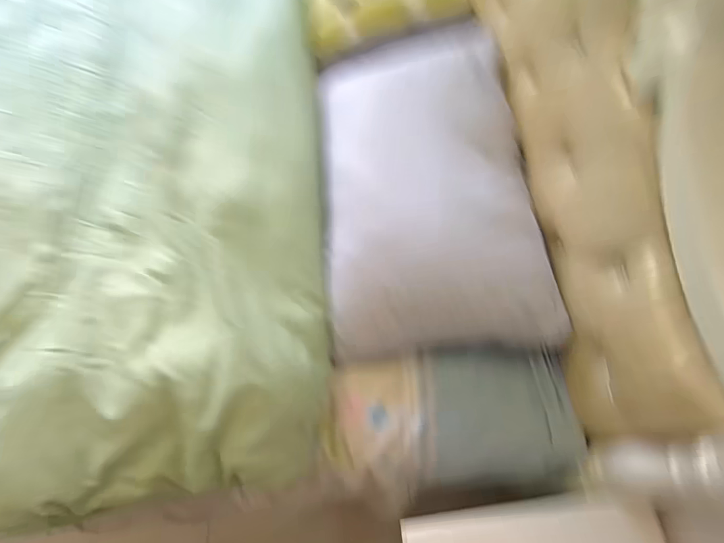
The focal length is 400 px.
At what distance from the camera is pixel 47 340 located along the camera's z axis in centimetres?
64.5

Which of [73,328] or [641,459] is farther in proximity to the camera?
[73,328]

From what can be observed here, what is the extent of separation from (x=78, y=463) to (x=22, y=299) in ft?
1.142

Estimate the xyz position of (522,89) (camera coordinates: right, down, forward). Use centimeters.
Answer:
(30.7, -34.9, 76.5)

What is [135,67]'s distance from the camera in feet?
3.033

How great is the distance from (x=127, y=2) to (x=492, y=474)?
1.404m

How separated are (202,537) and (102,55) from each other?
4.094 feet

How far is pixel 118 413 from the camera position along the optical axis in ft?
1.890

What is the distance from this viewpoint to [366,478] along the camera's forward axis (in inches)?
28.05

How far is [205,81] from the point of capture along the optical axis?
88.3 centimetres

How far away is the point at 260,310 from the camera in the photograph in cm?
66.8

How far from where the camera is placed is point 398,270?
26.61 inches

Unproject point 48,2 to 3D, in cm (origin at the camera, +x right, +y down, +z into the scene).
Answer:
(-83.4, -71.5, 108.1)

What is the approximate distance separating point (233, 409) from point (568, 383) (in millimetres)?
550

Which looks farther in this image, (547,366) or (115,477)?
(547,366)

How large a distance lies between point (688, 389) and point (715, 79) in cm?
34.7

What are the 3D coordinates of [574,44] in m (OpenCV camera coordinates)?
(0.308, -0.329, 0.577)

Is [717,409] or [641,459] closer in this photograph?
[717,409]

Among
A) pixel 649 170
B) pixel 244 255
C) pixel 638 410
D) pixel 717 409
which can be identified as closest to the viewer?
pixel 717 409

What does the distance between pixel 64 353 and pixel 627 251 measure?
2.665 feet

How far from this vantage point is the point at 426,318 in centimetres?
66.5

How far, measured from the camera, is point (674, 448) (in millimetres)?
496

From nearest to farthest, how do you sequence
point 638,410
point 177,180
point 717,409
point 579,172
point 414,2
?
point 717,409 → point 638,410 → point 579,172 → point 177,180 → point 414,2
